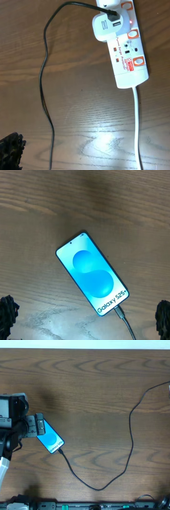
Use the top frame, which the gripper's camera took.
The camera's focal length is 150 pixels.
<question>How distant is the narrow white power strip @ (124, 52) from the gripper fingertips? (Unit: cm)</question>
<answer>About 24.0 centimetres from the narrow white power strip @ (124, 52).</answer>
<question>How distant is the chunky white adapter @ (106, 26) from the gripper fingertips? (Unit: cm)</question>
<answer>About 22.9 centimetres from the chunky white adapter @ (106, 26).</answer>
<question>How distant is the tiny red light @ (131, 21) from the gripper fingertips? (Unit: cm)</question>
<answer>About 26.4 centimetres from the tiny red light @ (131, 21).</answer>
